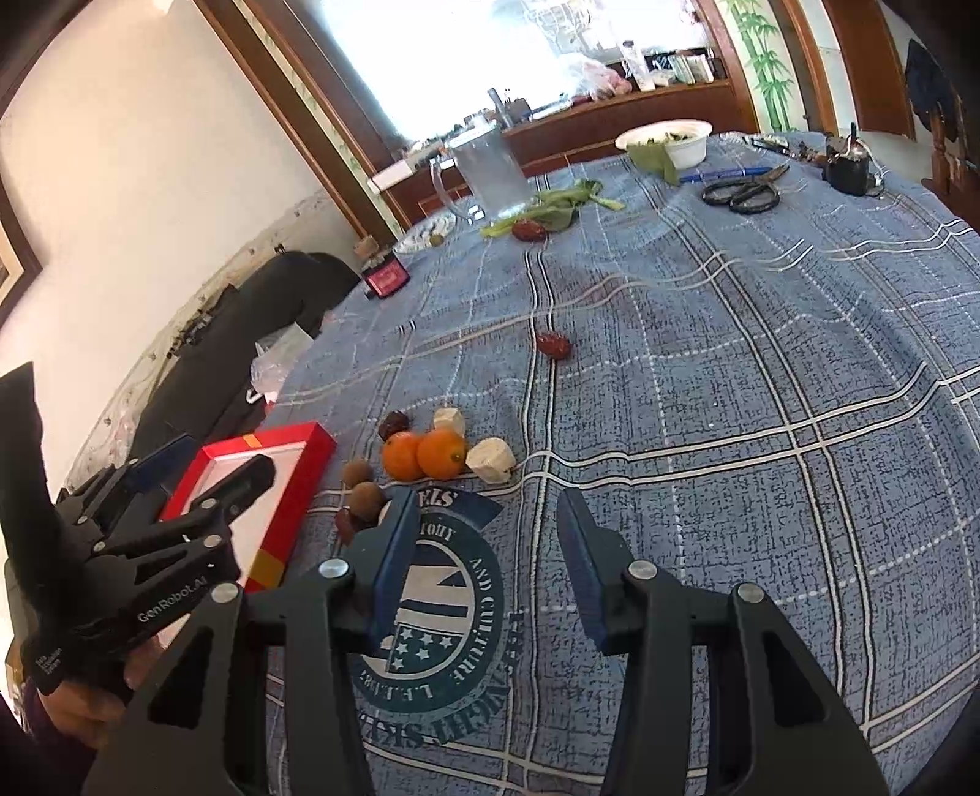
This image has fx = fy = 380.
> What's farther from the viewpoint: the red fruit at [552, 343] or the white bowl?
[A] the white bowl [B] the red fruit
A
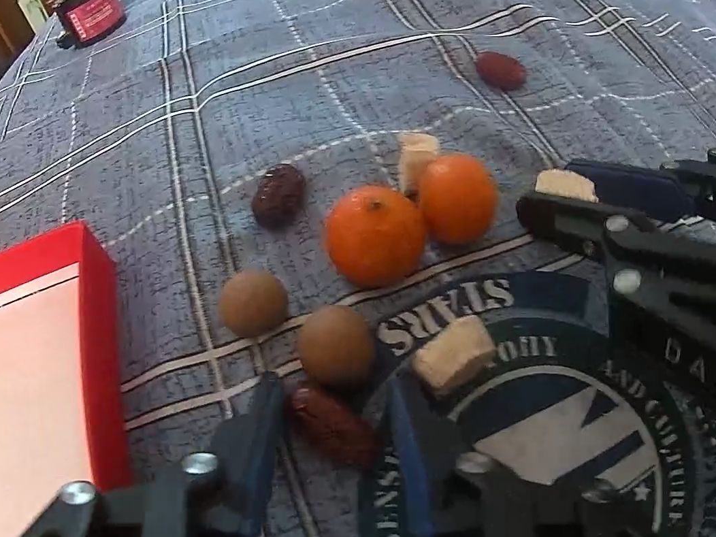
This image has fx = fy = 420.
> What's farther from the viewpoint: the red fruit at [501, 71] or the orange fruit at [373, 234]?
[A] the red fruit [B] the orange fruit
A
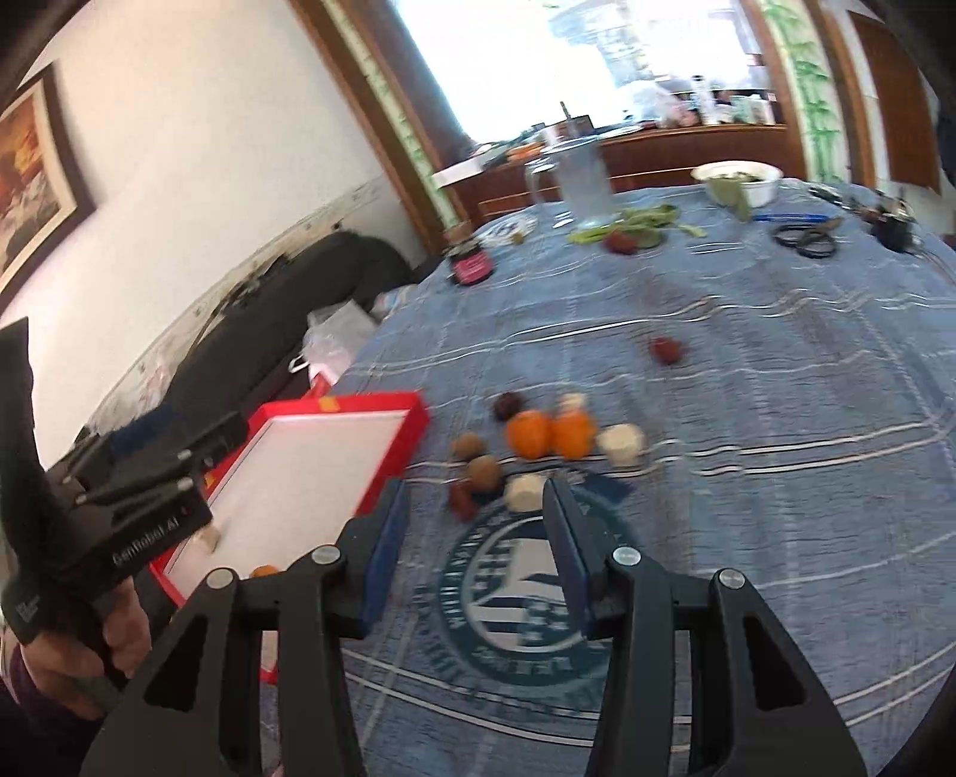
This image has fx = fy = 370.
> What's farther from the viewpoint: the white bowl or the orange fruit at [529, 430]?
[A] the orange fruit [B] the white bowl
B
